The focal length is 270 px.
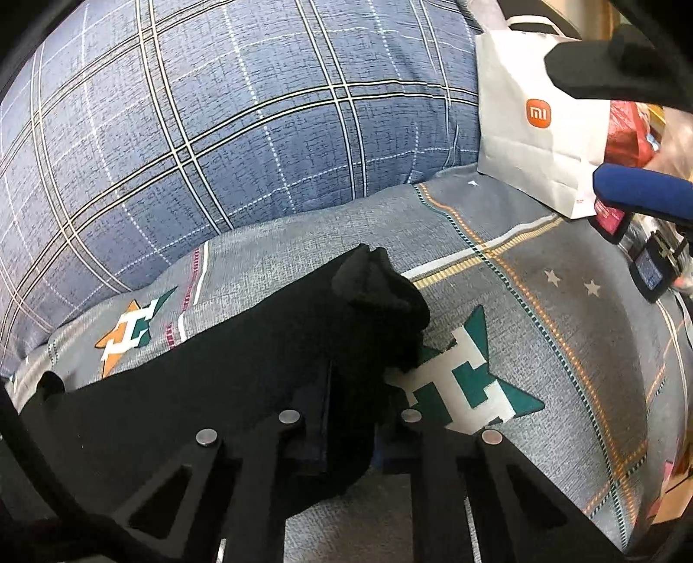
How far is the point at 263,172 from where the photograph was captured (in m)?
0.226

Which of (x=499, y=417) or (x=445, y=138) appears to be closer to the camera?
(x=499, y=417)

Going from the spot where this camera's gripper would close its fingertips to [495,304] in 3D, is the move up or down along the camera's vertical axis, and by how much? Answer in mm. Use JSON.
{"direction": "up", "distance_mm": 31}

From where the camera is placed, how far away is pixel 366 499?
98 mm

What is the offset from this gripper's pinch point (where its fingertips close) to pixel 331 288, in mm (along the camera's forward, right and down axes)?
(11, -7, -40)

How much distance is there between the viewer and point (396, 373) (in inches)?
5.33

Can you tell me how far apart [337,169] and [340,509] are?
0.279 m

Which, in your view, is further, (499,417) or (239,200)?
(239,200)

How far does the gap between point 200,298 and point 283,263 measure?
7.4 cm

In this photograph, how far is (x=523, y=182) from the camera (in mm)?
246

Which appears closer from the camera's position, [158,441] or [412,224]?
[158,441]

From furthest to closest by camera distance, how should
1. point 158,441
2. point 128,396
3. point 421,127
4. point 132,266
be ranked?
point 421,127
point 132,266
point 128,396
point 158,441

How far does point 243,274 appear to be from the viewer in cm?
20.1

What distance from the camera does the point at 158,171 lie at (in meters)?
0.182

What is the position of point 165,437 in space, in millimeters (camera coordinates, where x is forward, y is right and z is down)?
(100, -92, 72)

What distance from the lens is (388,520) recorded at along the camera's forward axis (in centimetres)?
9.1

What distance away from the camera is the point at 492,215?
0.708 ft

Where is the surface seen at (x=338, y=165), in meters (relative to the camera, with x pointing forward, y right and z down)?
(0.250, -0.007, -0.135)

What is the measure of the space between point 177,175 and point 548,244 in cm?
34.5

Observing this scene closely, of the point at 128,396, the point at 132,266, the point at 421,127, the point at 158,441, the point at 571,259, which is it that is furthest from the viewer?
the point at 421,127

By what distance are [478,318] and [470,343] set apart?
0.064 ft

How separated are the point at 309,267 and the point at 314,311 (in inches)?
2.56

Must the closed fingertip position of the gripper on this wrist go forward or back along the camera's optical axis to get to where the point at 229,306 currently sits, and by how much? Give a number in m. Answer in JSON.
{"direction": "forward", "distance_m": 0.047}

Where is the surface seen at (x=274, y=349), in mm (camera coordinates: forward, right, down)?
(123, -34, 25)

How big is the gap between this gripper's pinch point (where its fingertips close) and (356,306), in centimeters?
3.1

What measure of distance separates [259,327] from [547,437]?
17.1 cm

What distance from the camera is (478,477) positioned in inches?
2.21
